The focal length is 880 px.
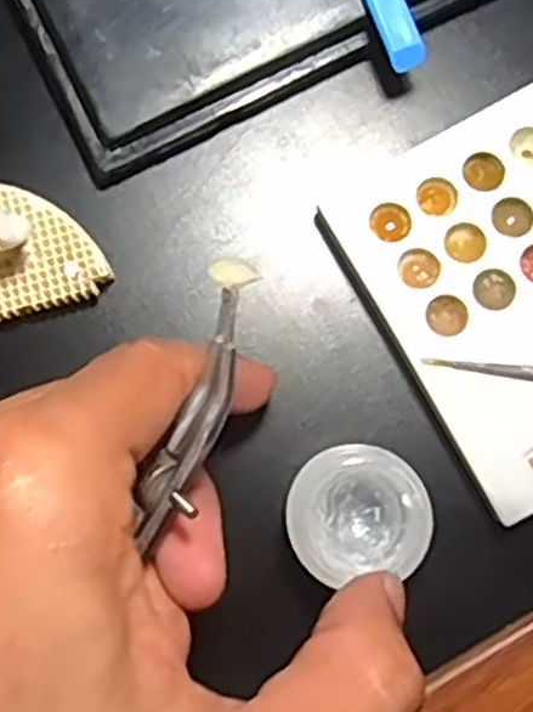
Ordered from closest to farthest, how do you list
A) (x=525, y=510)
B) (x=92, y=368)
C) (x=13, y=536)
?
(x=13, y=536) < (x=92, y=368) < (x=525, y=510)

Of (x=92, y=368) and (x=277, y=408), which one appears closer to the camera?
(x=92, y=368)

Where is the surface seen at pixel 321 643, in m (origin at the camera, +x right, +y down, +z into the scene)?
(0.009, 0.050, 0.162)

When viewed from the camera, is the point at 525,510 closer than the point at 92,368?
No

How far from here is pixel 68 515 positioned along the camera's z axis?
0.452 feet

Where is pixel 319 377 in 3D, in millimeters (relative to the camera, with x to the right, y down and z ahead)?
(14, 5, 233)

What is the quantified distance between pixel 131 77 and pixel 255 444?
0.333 feet

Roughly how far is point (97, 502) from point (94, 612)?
0.016m

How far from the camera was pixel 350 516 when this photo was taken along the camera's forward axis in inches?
8.67

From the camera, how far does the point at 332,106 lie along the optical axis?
23.9 cm

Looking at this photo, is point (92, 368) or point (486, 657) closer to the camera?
point (92, 368)

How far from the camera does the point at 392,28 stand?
0.728ft

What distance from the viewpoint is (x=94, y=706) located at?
0.434ft

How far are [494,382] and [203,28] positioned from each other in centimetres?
11.8

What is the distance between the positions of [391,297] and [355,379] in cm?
2.4

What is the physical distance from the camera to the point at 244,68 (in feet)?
0.746

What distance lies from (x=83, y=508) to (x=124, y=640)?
0.069 feet

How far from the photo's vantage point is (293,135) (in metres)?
0.238

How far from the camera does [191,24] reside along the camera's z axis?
0.225m

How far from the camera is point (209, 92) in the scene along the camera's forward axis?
0.749ft

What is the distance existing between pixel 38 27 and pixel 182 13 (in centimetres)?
4.1

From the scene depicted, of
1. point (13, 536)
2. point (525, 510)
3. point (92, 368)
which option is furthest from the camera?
point (525, 510)

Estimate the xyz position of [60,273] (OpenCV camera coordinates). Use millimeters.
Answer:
(-54, -21, 225)
